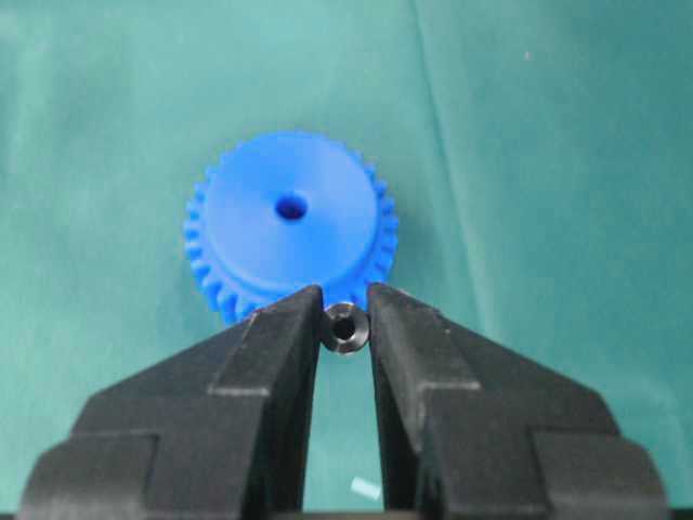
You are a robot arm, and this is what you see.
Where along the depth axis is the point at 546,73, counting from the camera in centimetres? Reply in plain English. That's 34.8 cm.
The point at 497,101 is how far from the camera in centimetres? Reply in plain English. The point at 497,101 sits about 34.0 cm away.
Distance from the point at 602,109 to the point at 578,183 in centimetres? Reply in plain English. About 4.4 cm, straight-line.
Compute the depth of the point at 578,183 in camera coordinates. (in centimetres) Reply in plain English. It's roughly 32.9 cm from the lens.
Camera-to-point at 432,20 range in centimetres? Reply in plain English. 35.3 cm, roughly.
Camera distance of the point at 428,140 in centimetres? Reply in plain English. The point at 428,140 sits about 32.8 cm away.
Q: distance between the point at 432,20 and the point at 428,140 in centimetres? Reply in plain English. Approximately 6.9 cm.
